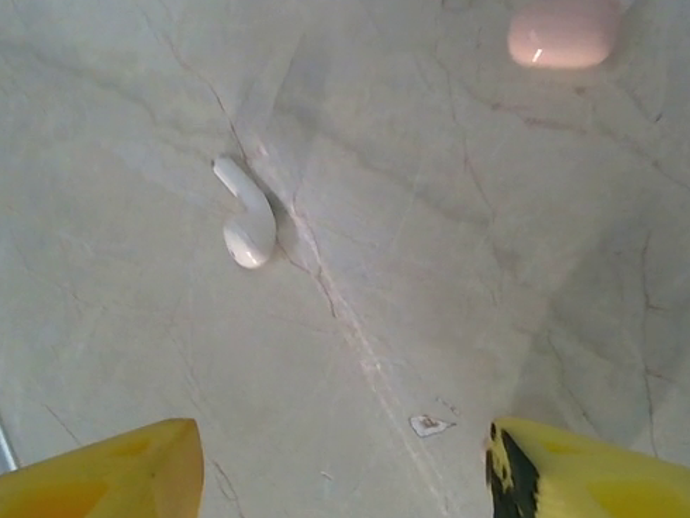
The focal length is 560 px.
Could you tell me how far apart the spot at (347, 486) and the spot at (128, 245) really are in meters? Number only.
0.101

Please determine how far apart the spot at (394, 435) and the spot at (563, 363) are. Use meters. Number only.
0.048

How far are the spot at (264, 278) and the spot at (96, 156) from each other in meters? Number only.
0.074

